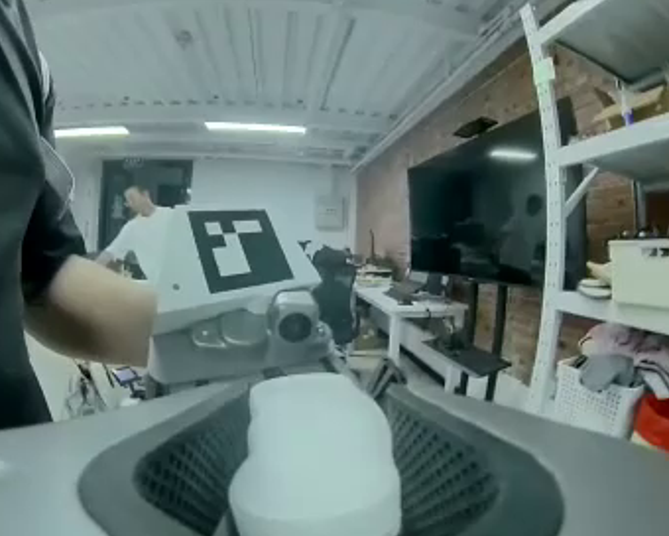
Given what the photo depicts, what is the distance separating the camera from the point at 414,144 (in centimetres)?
295.0

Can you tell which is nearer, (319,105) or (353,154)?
(319,105)

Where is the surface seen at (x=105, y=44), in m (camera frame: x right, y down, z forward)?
(-1.977, -1.897, 1.738)

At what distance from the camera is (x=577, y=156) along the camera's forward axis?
652 mm

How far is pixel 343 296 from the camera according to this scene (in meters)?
2.610

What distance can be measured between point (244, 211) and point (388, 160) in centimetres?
380.5

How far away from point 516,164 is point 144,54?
118.90 inches

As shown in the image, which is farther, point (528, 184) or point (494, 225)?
point (494, 225)

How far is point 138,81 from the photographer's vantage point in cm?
243.9

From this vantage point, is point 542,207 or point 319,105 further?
point 319,105

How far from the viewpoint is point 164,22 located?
5.391 feet

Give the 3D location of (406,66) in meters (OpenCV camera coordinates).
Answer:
(0.695, -1.870, 2.393)

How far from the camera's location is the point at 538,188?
0.974 m

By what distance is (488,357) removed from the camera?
134.1cm

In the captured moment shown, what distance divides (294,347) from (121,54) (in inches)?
128.37

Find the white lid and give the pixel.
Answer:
(315,456)

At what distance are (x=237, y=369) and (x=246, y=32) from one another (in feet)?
8.782

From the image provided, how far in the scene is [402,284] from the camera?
91.90 inches
